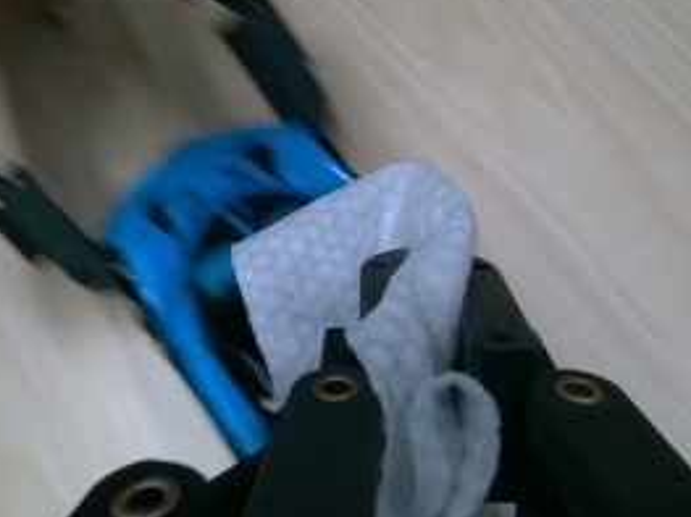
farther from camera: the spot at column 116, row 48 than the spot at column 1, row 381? yep
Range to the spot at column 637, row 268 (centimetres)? ~16.0 centimetres
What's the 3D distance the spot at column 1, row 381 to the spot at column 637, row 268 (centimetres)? ~17.7 centimetres
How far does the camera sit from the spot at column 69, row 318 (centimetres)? ~16.2 centimetres
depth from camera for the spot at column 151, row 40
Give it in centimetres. ~21.2 centimetres
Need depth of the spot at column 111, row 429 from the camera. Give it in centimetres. ~14.7 centimetres
